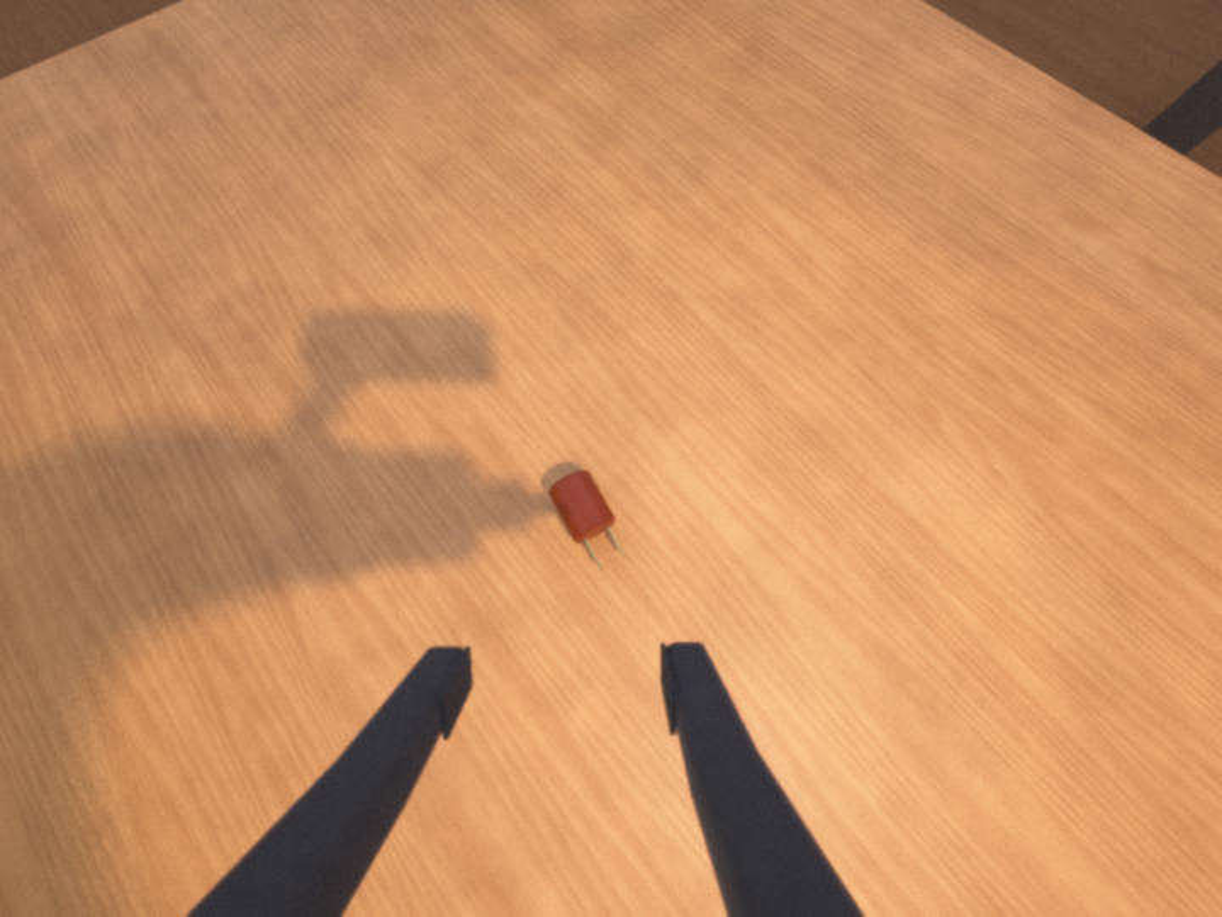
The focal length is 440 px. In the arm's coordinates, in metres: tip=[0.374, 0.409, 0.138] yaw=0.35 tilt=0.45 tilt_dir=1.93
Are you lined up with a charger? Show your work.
Charger: at (582, 508)
Spot straight below the gripper: (592, 626)
Error right in the picture ≈ -0.003 m
Error up in the picture ≈ 0.055 m
Picture right, in the arm's axes = (cos(yaw), sin(yaw)) = (cos(0.35), sin(0.35)) = (0.939, 0.343)
Picture up, in the arm's axes = (-sin(yaw), cos(yaw)) = (-0.343, 0.939)
Move = error right × picture right + error up × picture up = -0.003 × (0.939, 0.343) + 0.055 × (-0.343, 0.939) = (-0.022, 0.051) m
Target = tip + move = (0.374, 0.409) + (-0.022, 0.051) = (0.352, 0.460) m
Distance to move = √((-0.022)² + 0.051²) = 0.056 m
Lined up (within 0.02 m)? 0.056 ≥ 0.02, so no
